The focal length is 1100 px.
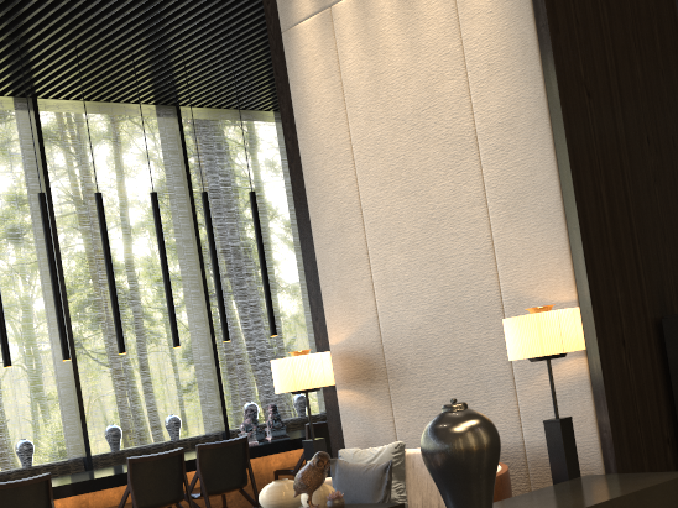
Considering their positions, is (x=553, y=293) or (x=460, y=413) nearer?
(x=460, y=413)

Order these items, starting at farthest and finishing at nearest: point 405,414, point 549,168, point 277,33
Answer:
1. point 277,33
2. point 405,414
3. point 549,168

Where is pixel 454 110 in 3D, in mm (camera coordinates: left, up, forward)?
(-632, 777, 6126)

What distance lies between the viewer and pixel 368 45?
6.60m

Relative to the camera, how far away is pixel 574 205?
554 cm

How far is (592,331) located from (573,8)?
1.67 meters

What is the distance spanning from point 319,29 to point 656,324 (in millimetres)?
2731

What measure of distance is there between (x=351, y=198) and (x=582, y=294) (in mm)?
1753

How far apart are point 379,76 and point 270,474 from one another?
3.91 meters

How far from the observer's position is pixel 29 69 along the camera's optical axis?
348 inches

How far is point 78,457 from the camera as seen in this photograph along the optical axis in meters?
9.30

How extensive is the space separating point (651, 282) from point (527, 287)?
0.67 metres

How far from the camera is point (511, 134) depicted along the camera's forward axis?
5.84 metres

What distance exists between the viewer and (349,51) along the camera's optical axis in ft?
22.1

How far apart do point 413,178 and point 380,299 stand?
764 mm

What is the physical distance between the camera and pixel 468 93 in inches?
238

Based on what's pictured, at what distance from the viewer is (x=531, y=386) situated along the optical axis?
5.79 metres

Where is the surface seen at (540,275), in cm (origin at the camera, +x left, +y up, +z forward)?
(-104, -11, 573)

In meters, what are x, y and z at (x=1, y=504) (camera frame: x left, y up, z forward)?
(2.11, -1.57, 6.69)

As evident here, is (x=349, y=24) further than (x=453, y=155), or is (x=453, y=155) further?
(x=349, y=24)

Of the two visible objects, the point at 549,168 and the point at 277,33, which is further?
the point at 277,33

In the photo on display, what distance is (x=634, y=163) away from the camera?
5942 millimetres

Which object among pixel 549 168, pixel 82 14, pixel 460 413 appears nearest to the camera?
pixel 460 413
